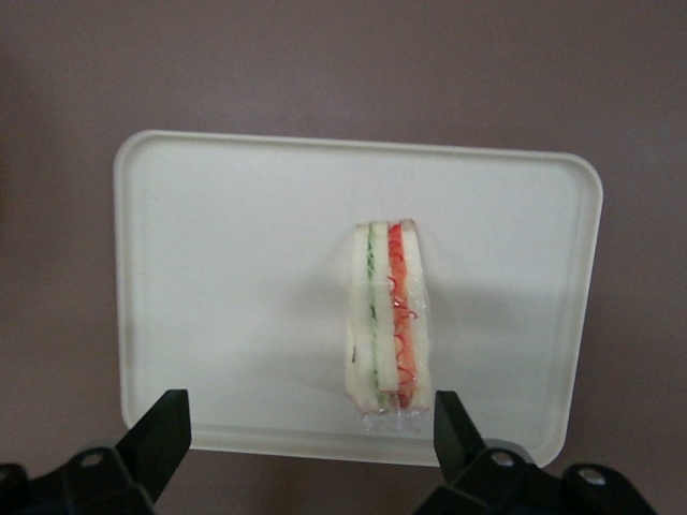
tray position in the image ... (216,269)
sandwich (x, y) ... (389,318)
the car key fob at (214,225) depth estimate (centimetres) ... Not in the image
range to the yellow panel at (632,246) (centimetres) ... Not in frame
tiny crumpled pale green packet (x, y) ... No tiny crumpled pale green packet visible
